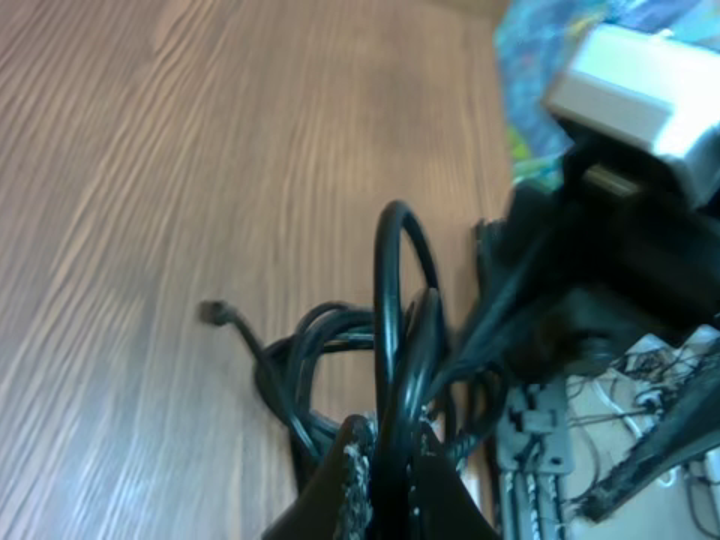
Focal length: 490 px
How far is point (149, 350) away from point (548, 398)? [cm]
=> 32.6
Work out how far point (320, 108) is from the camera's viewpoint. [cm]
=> 55.5
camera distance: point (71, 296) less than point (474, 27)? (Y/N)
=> Y.
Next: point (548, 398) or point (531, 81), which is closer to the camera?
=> point (548, 398)
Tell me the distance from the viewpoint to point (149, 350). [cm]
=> 38.7
